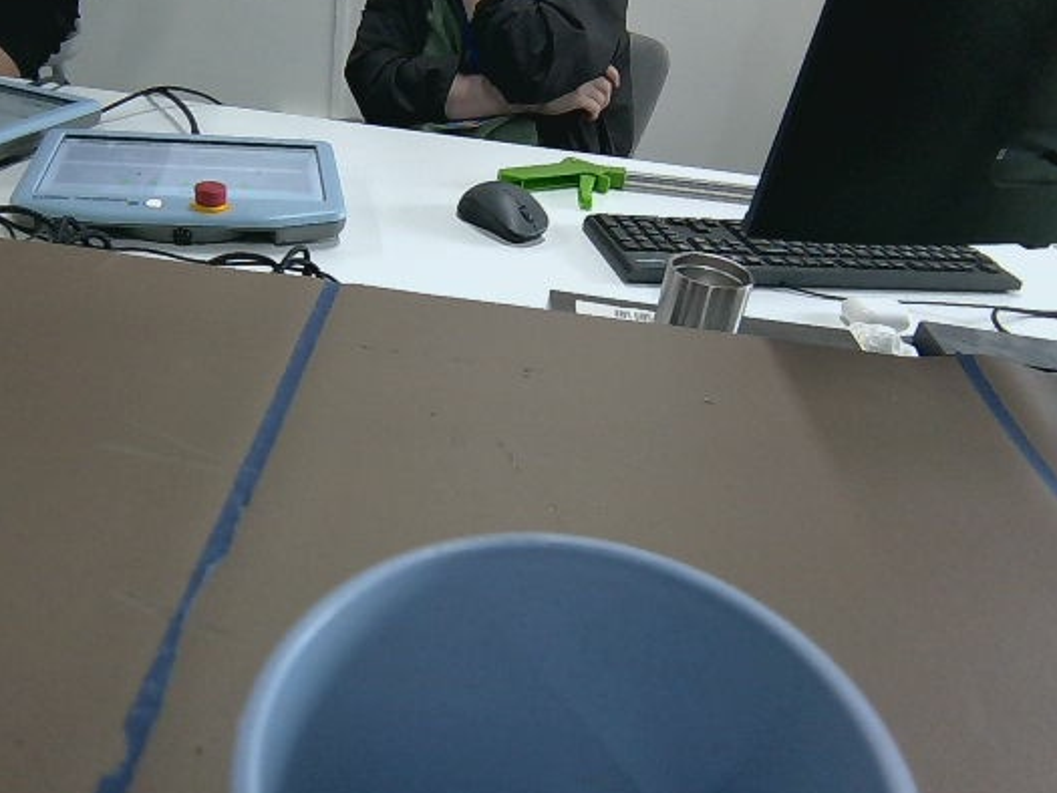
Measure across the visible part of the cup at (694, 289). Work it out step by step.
Actual size ≈ 5.6 cm
Opposite edges: (661, 284), (746, 299)
Apparent size = √((746 − 661)² + (299 − 284)²) = 86 px
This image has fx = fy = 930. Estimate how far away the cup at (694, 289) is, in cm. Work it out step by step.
Depth = focal length × actual size / apparent size = 930 × 5.6 / 86 = 60.6 cm
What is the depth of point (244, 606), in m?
0.344
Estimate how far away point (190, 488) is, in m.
0.398
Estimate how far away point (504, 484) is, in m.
0.427
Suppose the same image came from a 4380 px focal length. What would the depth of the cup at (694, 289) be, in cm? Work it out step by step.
Depth = focal length × actual size / apparent size = 4380 × 5.6 / 86 = 285.2 cm
